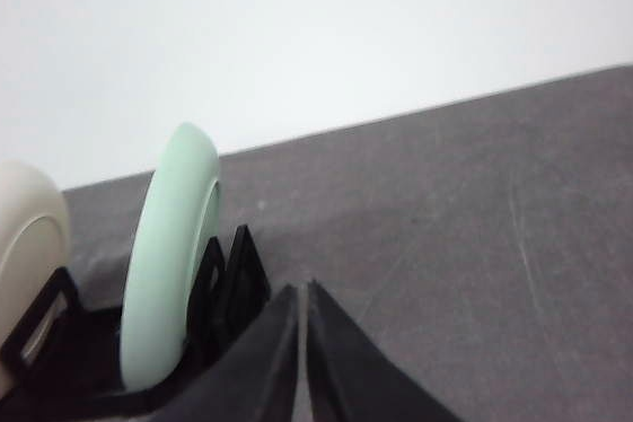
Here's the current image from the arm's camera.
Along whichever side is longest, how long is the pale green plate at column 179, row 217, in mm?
176 mm
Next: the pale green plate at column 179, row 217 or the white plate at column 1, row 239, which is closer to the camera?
the pale green plate
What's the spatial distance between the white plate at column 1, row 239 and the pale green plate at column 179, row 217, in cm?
14.4 cm
